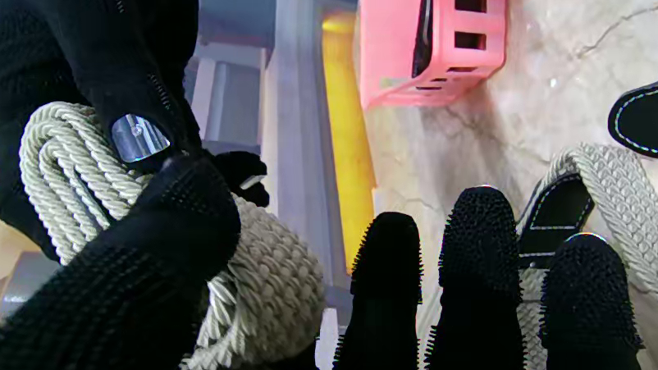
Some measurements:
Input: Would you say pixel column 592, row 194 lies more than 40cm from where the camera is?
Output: No.
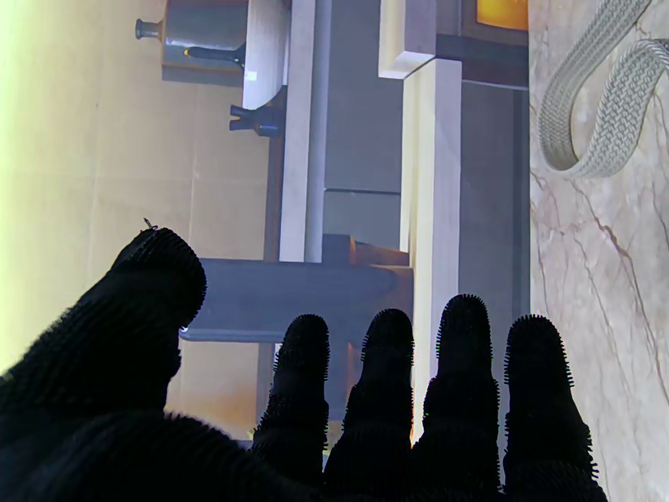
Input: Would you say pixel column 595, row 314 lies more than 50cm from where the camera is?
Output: No.
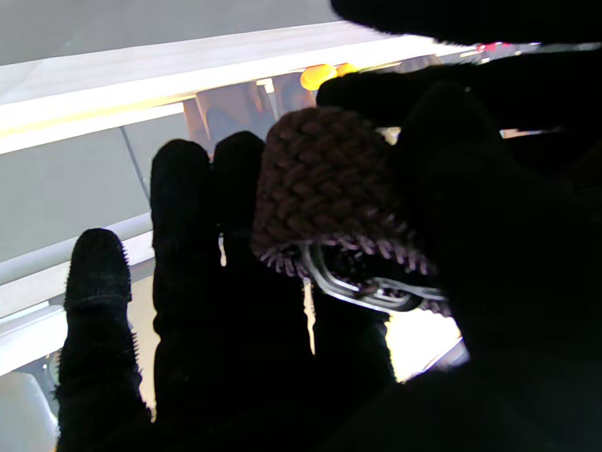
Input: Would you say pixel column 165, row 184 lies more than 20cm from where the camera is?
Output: No.
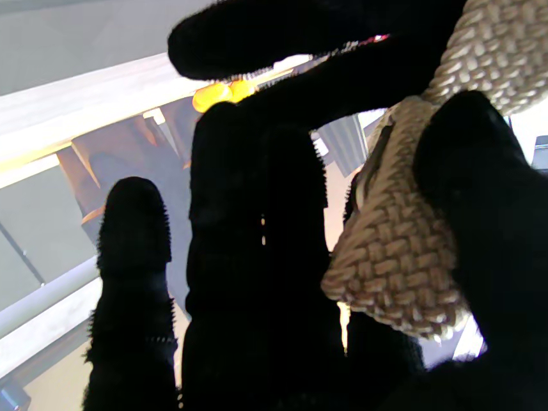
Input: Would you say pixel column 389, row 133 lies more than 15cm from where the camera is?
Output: No.
